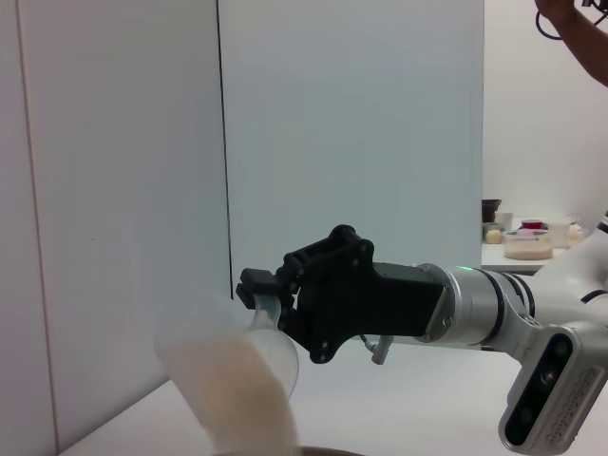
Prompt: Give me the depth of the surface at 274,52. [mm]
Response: Roughly 887 millimeters from the viewpoint.

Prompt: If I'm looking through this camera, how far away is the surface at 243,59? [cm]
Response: It's roughly 90.2 centimeters from the lens.

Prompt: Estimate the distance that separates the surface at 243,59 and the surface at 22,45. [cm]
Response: That's roughly 40.7 centimeters.

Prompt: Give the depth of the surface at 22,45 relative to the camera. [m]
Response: Roughly 0.545 meters from the viewpoint.

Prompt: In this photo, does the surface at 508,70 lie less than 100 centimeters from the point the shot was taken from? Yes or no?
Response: no

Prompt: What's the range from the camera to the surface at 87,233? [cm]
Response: 63.3 centimeters or so.

